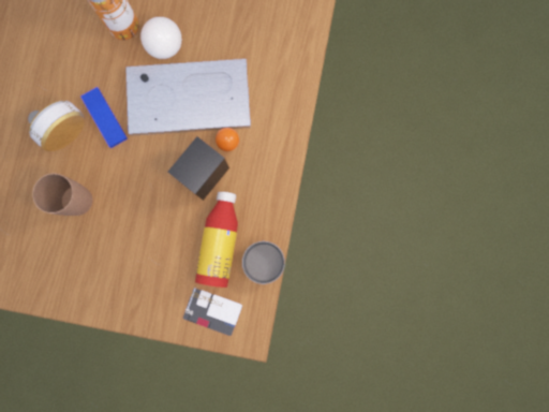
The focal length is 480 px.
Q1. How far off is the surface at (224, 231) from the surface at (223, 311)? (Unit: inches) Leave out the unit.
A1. 5.5

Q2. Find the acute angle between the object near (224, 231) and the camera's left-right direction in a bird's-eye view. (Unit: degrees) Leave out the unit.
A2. 81

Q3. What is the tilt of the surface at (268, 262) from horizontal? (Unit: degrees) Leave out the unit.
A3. 0

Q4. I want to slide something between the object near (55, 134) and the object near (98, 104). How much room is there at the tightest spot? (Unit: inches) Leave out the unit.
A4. 0.6

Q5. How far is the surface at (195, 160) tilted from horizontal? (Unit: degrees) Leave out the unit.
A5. 0

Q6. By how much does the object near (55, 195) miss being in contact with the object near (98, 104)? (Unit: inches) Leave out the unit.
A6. 3.1

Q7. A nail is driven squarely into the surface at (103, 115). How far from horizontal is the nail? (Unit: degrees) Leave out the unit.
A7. 90

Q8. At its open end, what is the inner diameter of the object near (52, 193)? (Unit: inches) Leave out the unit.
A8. 2.3

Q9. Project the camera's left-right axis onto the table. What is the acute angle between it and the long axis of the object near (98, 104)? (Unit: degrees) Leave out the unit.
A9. 59

